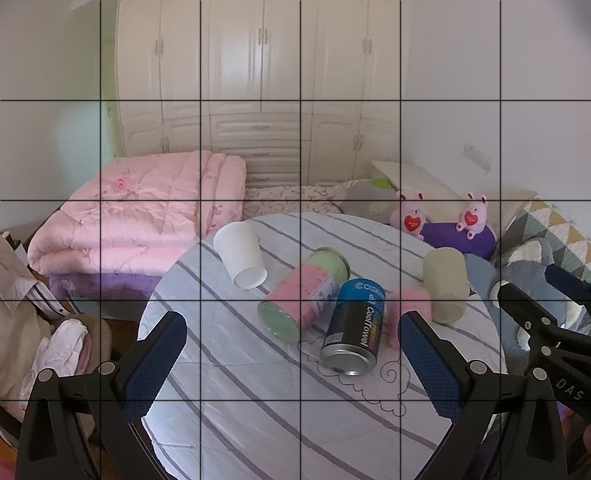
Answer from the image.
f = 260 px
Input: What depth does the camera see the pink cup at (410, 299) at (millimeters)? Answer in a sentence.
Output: From the viewpoint of this photo, the pink cup at (410, 299) is 298 mm away.
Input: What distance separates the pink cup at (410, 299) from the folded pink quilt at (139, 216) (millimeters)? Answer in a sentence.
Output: Going straight from the pink cup at (410, 299) to the folded pink quilt at (139, 216) covers 891 mm.
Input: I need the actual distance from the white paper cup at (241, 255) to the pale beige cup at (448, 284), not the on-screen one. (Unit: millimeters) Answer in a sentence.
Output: The white paper cup at (241, 255) and the pale beige cup at (448, 284) are 301 mm apart.
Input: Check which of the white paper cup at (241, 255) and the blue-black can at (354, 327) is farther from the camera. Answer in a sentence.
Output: When the white paper cup at (241, 255) and the blue-black can at (354, 327) are compared by camera distance, the farther is the white paper cup.
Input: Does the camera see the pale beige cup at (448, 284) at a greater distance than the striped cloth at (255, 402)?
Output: Yes.
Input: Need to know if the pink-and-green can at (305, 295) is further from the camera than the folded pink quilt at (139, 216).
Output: No.
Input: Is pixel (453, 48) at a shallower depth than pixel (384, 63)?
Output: Yes.
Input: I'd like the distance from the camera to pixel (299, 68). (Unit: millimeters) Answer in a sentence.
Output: The distance from the camera to pixel (299, 68) comes out to 1585 mm.
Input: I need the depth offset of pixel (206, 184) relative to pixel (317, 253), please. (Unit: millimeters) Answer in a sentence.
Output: The camera's distance to pixel (206, 184) is greater than its distance to pixel (317, 253) by 784 mm.
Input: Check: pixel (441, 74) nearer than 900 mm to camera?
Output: No.
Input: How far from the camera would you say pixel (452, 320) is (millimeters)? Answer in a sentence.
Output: The z-distance from the camera to pixel (452, 320) is 315 mm.
